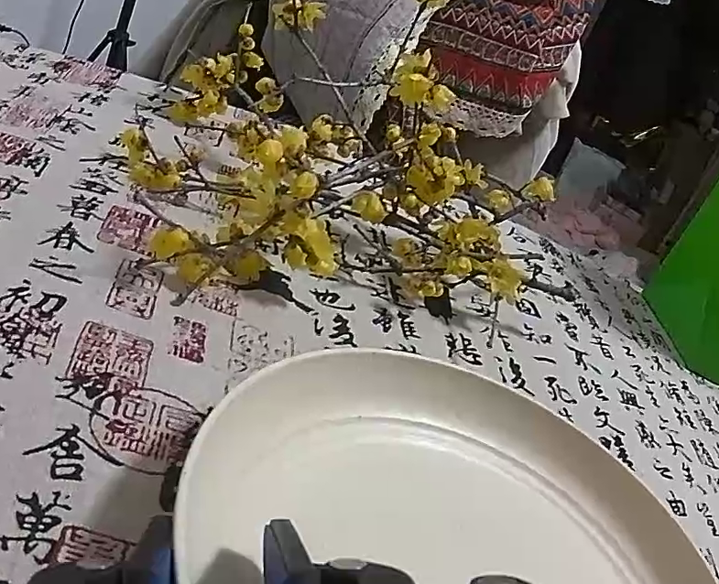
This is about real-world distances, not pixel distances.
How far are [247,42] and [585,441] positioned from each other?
1.025 feet

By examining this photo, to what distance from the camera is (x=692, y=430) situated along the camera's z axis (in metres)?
0.40

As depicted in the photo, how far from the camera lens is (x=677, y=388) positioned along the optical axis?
44.1 centimetres

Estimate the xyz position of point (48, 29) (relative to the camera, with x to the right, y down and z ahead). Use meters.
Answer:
(-0.716, -0.656, 1.448)

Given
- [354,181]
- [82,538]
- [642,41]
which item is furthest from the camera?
[642,41]

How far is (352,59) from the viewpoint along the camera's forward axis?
0.78 metres

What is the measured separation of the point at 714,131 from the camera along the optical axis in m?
3.50

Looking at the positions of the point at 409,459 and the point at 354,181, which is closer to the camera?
the point at 409,459

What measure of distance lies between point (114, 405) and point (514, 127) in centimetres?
86.1

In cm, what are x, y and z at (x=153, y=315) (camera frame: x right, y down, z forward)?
(-7.7, 0.8, 25.0)

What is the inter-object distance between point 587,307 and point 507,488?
0.26m

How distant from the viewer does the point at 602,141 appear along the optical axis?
139.71 inches

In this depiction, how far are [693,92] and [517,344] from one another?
3.62 metres

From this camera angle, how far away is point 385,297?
1.126ft

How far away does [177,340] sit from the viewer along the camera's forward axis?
0.24 meters

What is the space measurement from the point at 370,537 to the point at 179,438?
0.07m

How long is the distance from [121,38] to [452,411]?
148.0 centimetres

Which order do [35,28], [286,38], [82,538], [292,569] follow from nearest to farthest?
1. [292,569]
2. [82,538]
3. [286,38]
4. [35,28]

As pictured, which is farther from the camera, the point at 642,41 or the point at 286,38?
the point at 642,41

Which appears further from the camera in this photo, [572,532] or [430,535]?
[572,532]

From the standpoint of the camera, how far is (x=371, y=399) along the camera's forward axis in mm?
234

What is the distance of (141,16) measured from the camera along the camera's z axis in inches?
57.73

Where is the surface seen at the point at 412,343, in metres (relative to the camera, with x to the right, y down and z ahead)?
(0.025, 0.024, 0.320)
